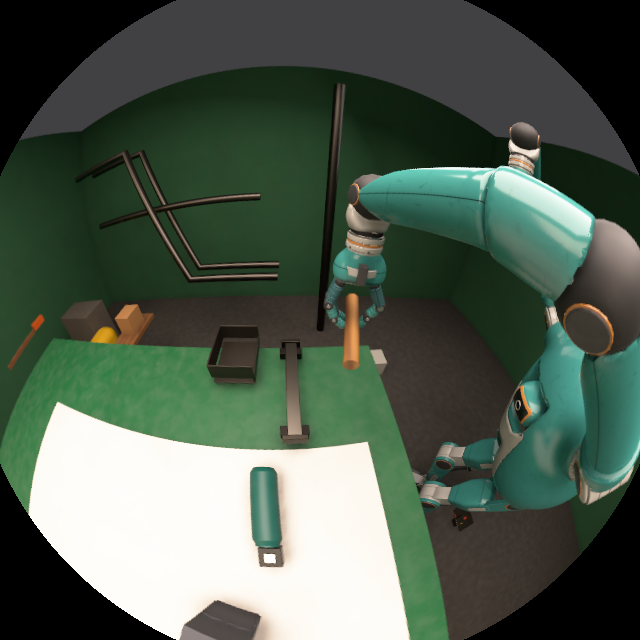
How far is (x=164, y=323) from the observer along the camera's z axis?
1766 mm

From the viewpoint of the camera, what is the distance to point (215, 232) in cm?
175.3

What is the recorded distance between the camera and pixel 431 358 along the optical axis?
5.683 ft

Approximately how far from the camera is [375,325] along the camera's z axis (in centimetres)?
204.0

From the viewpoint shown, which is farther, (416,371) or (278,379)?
(416,371)

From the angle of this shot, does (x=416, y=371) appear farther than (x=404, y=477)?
Yes

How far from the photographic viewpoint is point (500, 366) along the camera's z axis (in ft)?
5.48

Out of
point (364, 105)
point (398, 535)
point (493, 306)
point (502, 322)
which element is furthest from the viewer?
point (493, 306)

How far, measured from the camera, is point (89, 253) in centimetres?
136.0

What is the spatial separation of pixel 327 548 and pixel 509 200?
57.8cm

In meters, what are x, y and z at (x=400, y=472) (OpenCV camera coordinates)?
(0.199, 0.376, 0.400)

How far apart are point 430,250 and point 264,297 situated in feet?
6.50

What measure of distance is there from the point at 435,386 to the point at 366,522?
1457mm

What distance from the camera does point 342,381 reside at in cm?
62.0

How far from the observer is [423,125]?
4.046ft

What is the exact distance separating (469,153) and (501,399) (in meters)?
2.55

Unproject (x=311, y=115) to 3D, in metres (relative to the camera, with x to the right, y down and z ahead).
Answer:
(-0.071, -1.720, 1.185)

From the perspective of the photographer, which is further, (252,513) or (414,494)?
(414,494)

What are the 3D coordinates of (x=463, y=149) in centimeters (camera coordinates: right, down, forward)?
(153.2, -182.0, 135.2)

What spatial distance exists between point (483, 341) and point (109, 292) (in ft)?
15.93

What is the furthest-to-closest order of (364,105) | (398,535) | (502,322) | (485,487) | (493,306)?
(493,306)
(502,322)
(364,105)
(485,487)
(398,535)

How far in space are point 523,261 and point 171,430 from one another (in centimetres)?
70.9

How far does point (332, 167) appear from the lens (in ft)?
3.49
